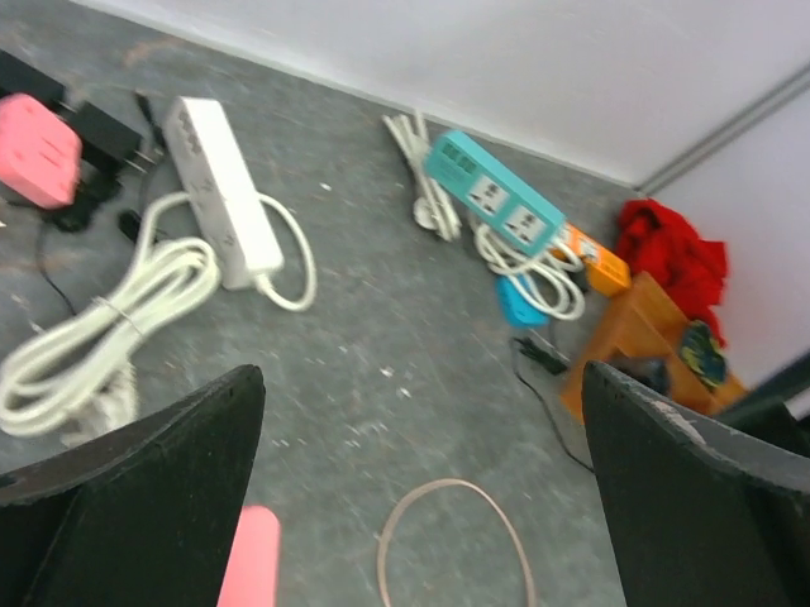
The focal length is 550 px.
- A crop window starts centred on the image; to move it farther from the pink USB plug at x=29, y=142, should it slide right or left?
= right
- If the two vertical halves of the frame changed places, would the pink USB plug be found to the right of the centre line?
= yes
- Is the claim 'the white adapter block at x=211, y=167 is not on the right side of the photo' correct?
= yes
